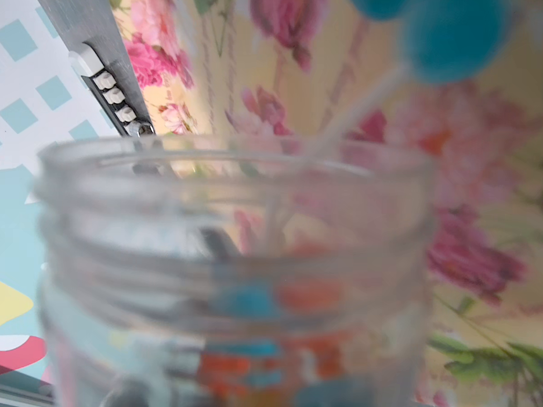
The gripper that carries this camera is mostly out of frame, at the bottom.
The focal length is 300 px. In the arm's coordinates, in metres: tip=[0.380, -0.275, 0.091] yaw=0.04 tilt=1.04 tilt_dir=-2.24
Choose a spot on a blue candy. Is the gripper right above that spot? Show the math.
Blue candy: at (457, 28)
Spot straight below the gripper: (372, 243)
Offset right in the picture ≈ -0.018 m (measured in the arm's xy plane; from this camera angle, the point appears right of the landing spot)
Offset up in the picture ≈ 0.070 m
Picture right, in the arm's axes = (cos(yaw), sin(yaw)) = (cos(0.04), sin(0.04)) = (0.999, 0.040)
Picture up, in the arm's axes = (-sin(yaw), cos(yaw)) = (-0.040, 0.999)
Move = offset right × picture right + offset up × picture up = -0.018 × (0.999, 0.040) + 0.070 × (-0.040, 0.999) = (-0.021, 0.069) m
Goal = tip + move = (0.380, -0.275) + (-0.021, 0.069) = (0.359, -0.206) m
Length of the move = √((-0.021)² + 0.069²) = 0.072 m
Lined up (within 0.02 m)? 0.072 ≥ 0.02, so no
